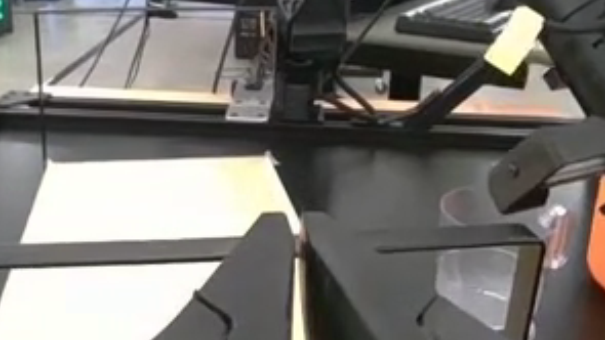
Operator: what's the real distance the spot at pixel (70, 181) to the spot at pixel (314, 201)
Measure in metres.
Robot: 0.226
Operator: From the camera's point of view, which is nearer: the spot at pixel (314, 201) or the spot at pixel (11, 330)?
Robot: spot at pixel (11, 330)
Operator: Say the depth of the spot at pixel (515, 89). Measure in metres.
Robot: 1.042
